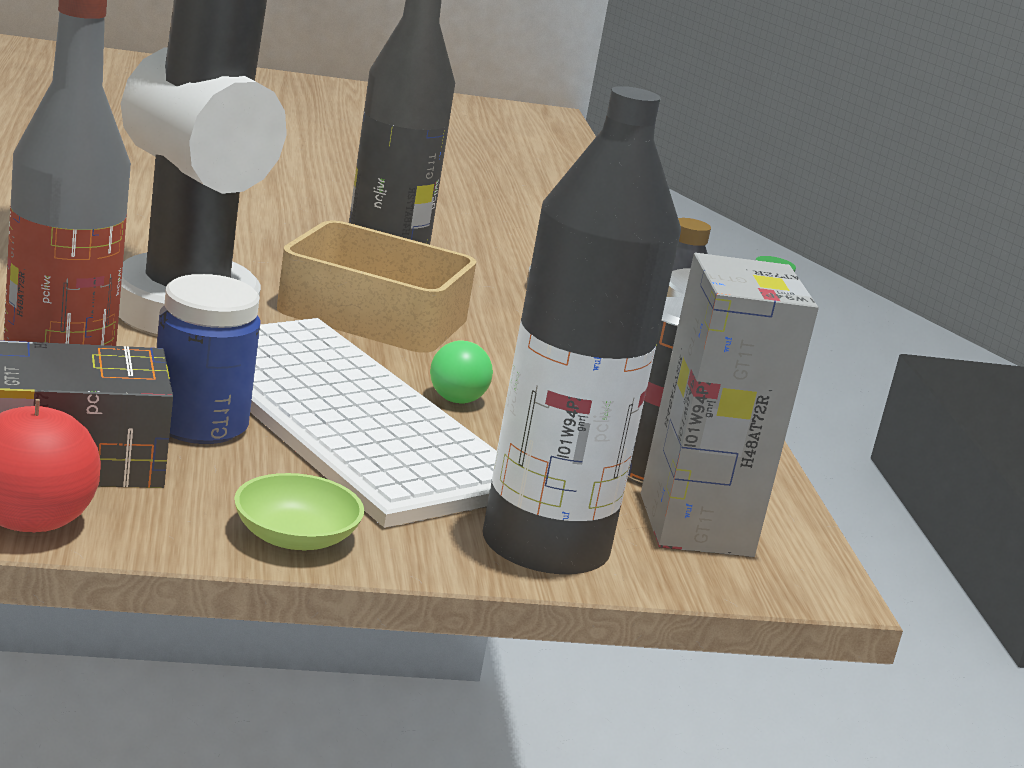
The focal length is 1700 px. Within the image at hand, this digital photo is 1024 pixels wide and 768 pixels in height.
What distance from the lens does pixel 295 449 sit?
120.3 centimetres

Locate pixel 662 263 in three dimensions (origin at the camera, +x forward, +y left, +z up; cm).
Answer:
(103.9, -9.2, 7.4)

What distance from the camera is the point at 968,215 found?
4.379 meters

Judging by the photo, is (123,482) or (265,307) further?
(265,307)

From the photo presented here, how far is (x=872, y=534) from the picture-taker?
3297mm

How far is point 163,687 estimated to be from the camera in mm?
2459

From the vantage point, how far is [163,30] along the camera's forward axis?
2132mm

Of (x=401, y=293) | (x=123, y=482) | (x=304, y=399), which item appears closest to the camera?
(x=123, y=482)

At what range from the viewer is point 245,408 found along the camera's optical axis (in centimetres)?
120.0

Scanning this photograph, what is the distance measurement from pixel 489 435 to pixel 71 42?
41.9 centimetres

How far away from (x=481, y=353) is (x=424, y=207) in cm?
24.4

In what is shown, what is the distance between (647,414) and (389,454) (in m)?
0.189

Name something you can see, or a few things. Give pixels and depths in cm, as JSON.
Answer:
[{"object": "bottle", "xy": [69, 199], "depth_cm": 110.4}, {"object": "ball", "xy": [461, 371], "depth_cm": 130.0}]

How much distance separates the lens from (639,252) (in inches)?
40.31

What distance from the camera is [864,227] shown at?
4657mm

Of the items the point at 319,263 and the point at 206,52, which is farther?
the point at 319,263

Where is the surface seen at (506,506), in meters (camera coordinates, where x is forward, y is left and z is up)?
(1.107, 0.004, -0.080)

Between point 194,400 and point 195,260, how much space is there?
0.678ft
